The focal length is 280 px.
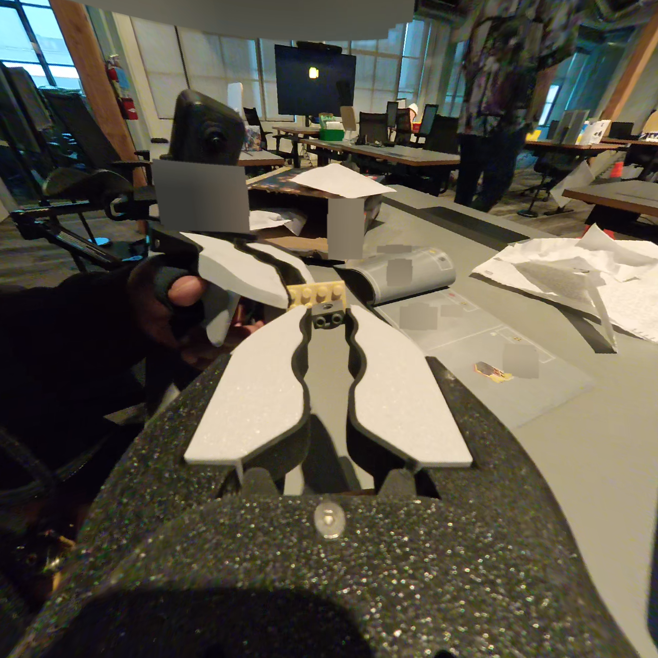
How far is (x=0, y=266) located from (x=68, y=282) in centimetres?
283.4

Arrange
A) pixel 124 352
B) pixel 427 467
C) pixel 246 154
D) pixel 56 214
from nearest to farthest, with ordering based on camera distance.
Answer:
pixel 427 467, pixel 124 352, pixel 56 214, pixel 246 154

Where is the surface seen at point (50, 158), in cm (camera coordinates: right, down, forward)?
(-150.2, -92.2, 149.1)

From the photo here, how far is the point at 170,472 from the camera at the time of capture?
6.0 centimetres

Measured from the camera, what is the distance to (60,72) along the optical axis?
14.552ft

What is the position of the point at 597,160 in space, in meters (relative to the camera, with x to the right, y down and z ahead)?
(3.519, -2.210, 3.622)

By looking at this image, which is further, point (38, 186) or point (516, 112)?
point (516, 112)

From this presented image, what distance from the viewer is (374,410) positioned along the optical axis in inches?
2.98

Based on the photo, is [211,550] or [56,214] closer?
[211,550]

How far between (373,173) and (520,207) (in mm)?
2289

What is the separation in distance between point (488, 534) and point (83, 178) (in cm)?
62.8

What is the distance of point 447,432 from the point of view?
0.070 m

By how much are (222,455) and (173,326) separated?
0.168 m

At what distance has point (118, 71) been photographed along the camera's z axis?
2.044 metres

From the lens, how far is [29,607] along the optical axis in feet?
0.441

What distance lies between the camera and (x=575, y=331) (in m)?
0.316

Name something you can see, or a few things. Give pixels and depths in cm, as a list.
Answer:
- tan plate [317, 292]: 14.3 cm
- small dark grey brick [328, 314]: 13.3 cm

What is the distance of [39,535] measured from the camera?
15.7 centimetres
